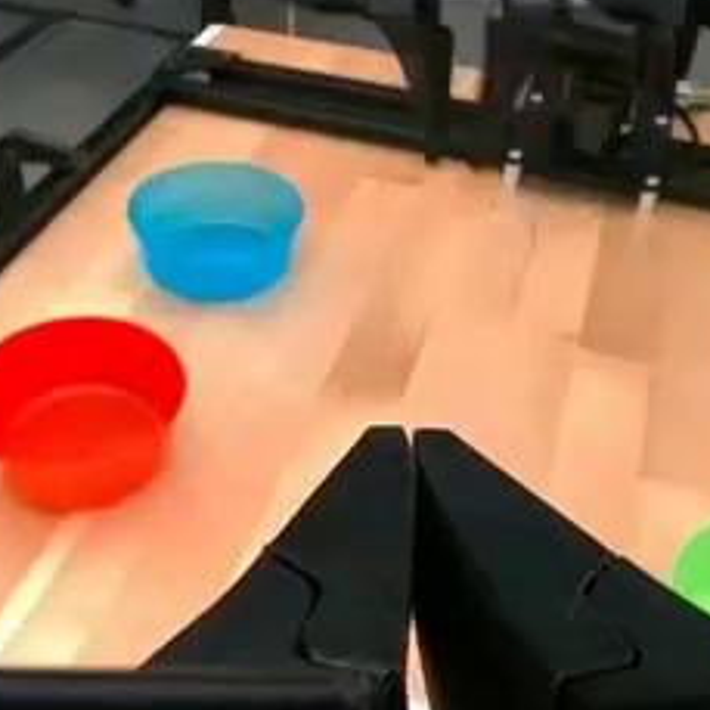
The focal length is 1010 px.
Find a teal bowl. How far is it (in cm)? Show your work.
Position in the image: (215, 230)
Opposite edges: (131, 232), (296, 232)
Size in the image = 296 − 131 = 165 px
Actual size ≈ 11.0 cm
Depth = focal length × actual size / size in the image = 1010 × 11.0 / 165 = 67.3 cm
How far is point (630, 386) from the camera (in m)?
0.623
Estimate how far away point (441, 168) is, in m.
0.821
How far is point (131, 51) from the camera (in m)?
2.879
